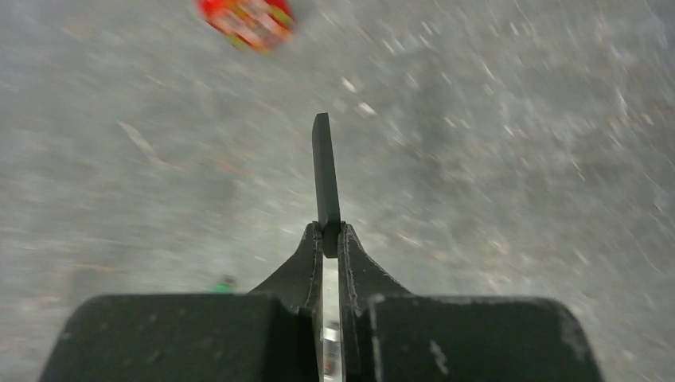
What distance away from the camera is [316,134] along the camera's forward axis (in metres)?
0.156

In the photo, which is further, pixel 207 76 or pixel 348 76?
pixel 207 76

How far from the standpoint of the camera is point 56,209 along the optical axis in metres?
0.383

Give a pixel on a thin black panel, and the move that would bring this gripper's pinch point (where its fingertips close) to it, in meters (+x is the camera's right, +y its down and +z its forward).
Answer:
(321, 167), offset (-0.004, -0.028, -0.003)

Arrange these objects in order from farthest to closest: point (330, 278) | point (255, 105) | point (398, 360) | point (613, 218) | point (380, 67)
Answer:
point (255, 105)
point (380, 67)
point (613, 218)
point (330, 278)
point (398, 360)

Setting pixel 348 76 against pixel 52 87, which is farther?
pixel 52 87

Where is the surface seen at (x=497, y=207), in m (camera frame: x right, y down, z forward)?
(0.115, 0.011, 0.244)

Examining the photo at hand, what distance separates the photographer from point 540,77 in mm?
237

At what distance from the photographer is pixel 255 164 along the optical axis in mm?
305

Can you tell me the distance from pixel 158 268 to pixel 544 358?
0.366 meters

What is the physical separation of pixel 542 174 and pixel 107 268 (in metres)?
0.412

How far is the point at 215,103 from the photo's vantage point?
0.320 meters

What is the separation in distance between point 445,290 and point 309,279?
19.5 cm

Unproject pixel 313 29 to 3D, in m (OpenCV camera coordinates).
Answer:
(-0.019, -0.137, 0.291)

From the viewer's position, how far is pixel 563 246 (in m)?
0.230

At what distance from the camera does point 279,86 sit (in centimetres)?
29.9

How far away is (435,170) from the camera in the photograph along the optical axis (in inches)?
10.13

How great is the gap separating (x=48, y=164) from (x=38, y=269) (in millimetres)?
121
